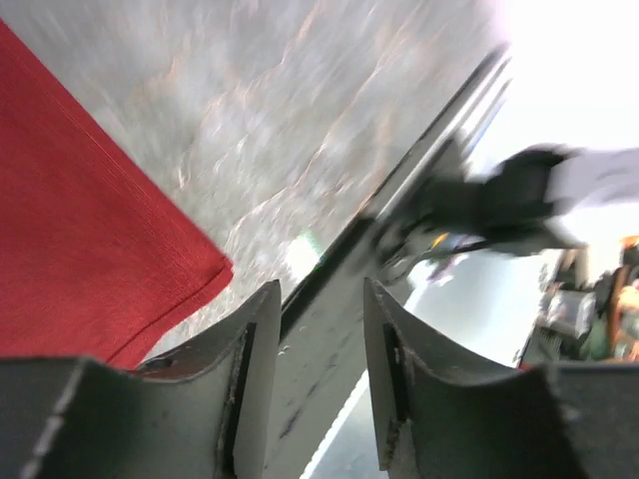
What's the distance from my viewpoint to point (x=555, y=112)? Tell me briefly. -> Point (x=555, y=112) has a depth from the camera of 59.9 centimetres.
how much deeper in the frame is point (x=334, y=34) than point (x=261, y=305)
Tell me briefly. -> The camera's distance to point (x=334, y=34) is greater than its distance to point (x=261, y=305) by 18.5 centimetres.
how far away is point (x=198, y=15) from the camera in this shot
Tell me briefly. -> The camera sees point (x=198, y=15) at a depth of 21.8 centimetres.
Depth comparison between point (x=208, y=113) and point (x=402, y=437): which is farther? Tell me briefly. -> Out of point (x=208, y=113) and point (x=402, y=437), the one further from the camera is point (x=208, y=113).
If I'm looking through this camera, how far away is point (x=571, y=47)? Tell me briefly. -> The estimated depth of point (x=571, y=47) from the camera is 52.3 centimetres.
need distance point (x=261, y=305) to point (x=555, y=112)
Tell me briefly. -> Point (x=261, y=305) and point (x=555, y=112) are 64.9 centimetres apart.
